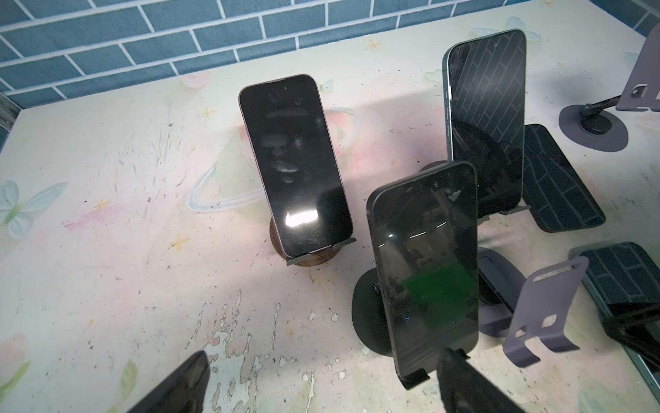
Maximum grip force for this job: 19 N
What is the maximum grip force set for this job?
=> 19 N
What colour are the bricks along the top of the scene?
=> The bricks are blue-grey.
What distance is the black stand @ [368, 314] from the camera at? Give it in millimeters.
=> 238mm
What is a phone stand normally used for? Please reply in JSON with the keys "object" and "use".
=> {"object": "phone stand", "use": "holding a phone upright so its screen is easy to see"}
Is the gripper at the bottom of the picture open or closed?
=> The gripper is open.
